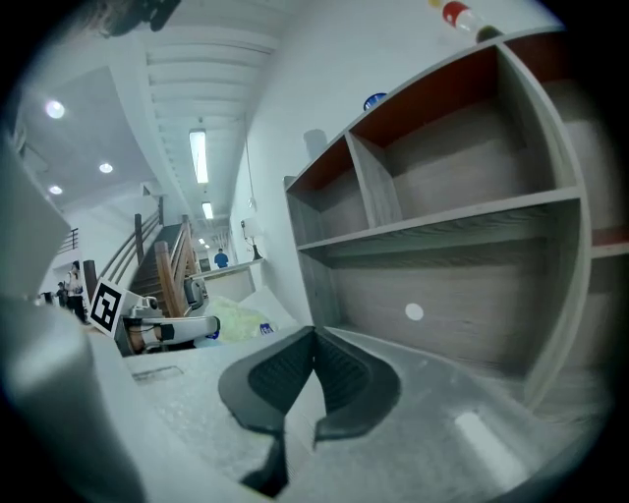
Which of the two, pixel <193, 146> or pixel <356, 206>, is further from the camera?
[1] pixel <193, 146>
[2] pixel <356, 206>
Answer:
[1] pixel <193, 146>
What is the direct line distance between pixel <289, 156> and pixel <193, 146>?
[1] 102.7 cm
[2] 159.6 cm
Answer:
[2] 159.6 cm
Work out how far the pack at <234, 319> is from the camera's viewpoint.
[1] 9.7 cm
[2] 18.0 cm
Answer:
[2] 18.0 cm
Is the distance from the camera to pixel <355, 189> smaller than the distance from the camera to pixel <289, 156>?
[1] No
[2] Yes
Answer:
[2] Yes
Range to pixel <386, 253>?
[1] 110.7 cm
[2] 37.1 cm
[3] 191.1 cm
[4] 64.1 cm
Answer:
[2] 37.1 cm
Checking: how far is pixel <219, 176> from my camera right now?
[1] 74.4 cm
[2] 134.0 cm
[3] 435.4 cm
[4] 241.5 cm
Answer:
[4] 241.5 cm
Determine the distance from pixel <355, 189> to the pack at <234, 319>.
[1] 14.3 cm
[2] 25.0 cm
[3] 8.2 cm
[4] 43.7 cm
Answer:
[4] 43.7 cm
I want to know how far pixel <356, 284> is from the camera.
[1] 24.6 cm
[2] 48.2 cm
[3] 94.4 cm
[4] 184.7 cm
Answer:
[2] 48.2 cm
